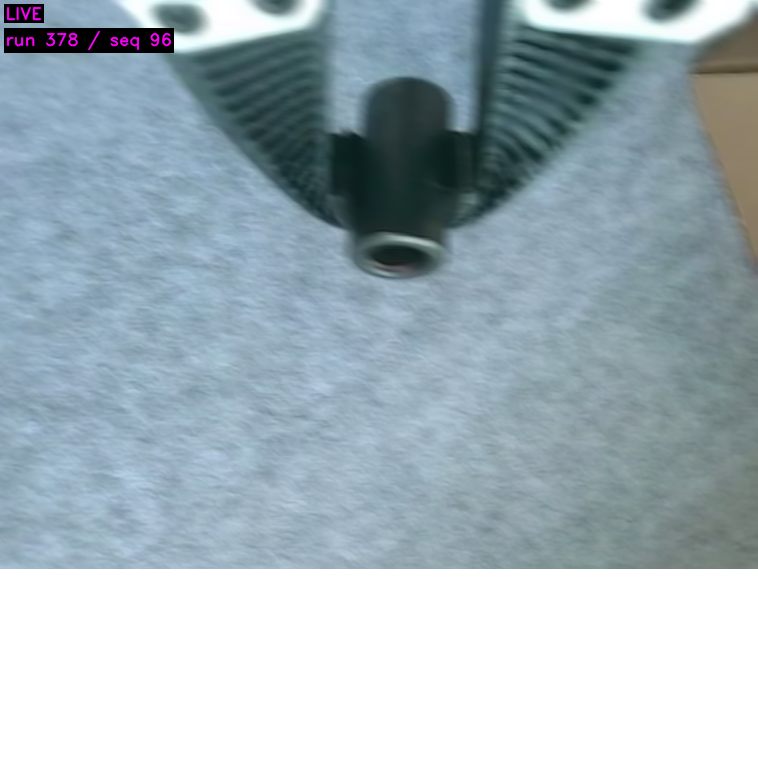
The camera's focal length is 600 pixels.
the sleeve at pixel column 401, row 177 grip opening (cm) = 2.2
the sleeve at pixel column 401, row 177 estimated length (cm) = 3.8
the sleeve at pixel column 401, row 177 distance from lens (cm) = 11.0
